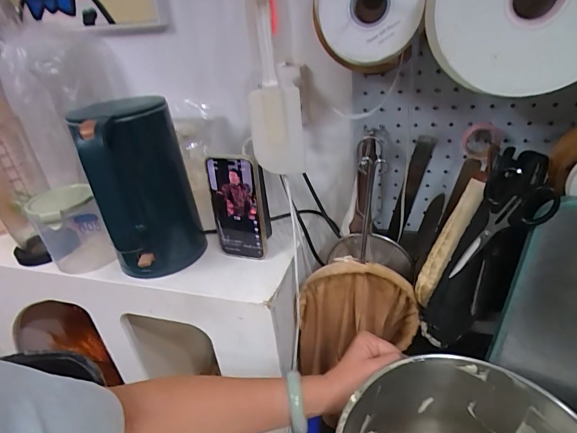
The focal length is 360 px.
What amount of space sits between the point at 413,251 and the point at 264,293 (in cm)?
30.9

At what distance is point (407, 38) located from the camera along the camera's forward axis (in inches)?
14.63

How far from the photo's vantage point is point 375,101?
540 millimetres

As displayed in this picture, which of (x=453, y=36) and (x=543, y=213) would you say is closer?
(x=453, y=36)

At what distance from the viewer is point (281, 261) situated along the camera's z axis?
1.812 feet

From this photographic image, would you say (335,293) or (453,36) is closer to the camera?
(453,36)

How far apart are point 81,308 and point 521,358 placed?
26.83 inches

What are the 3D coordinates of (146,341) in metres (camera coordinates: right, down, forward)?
(-0.290, 0.255, 0.743)

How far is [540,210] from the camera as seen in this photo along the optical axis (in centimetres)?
37.2

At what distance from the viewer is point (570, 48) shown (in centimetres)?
29.9

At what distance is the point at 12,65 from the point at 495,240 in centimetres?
77.1

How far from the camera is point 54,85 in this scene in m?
0.612

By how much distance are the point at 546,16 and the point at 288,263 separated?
0.400 metres

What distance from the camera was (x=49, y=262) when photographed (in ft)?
1.988

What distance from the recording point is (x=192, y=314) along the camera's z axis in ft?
1.752

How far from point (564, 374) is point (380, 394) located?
0.918ft

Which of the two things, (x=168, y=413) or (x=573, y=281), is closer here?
(x=168, y=413)

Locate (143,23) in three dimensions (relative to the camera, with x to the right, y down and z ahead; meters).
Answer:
(-0.242, -0.322, 0.607)

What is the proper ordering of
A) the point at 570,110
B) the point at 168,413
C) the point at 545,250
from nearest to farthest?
1. the point at 168,413
2. the point at 545,250
3. the point at 570,110

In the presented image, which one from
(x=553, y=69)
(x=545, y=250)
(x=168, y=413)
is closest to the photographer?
(x=553, y=69)

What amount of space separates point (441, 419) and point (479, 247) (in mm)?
212

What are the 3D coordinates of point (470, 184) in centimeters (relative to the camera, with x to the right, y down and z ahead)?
(23.6, -4.1, 46.9)

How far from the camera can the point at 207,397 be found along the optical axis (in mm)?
367
